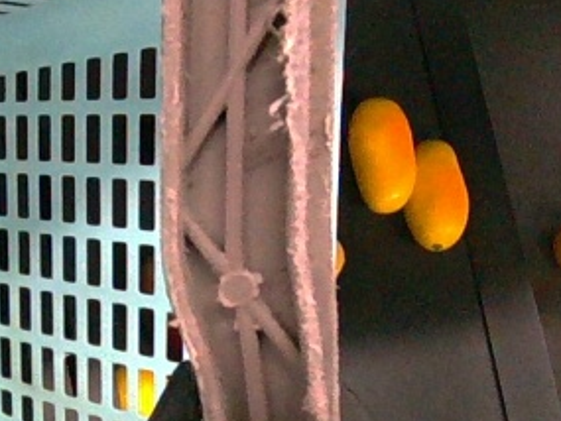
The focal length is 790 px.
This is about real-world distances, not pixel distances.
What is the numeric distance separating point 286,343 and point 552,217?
2.853 feet

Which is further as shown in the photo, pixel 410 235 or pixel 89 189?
pixel 410 235

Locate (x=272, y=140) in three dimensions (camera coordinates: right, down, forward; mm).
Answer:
(-1, -7, 76)

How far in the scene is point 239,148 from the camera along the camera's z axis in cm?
7.6

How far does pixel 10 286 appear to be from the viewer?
0.355 metres

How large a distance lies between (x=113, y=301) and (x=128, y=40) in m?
0.107

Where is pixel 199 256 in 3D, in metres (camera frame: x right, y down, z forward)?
(-0.008, 0.004, 0.077)

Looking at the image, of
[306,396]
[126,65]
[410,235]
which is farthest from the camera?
[410,235]

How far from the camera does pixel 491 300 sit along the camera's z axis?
0.808 metres

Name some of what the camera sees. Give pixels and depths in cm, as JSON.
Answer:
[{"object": "handles", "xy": [252, 150], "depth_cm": 7.7}]

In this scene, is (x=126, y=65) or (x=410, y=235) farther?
(x=410, y=235)

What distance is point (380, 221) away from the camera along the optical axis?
774 mm

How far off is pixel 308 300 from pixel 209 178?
1.6cm

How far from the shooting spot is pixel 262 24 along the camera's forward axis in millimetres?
76

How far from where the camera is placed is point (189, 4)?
7.7 cm

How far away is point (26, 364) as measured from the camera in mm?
359

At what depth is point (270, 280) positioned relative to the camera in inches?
2.97

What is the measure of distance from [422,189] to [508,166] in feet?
0.556
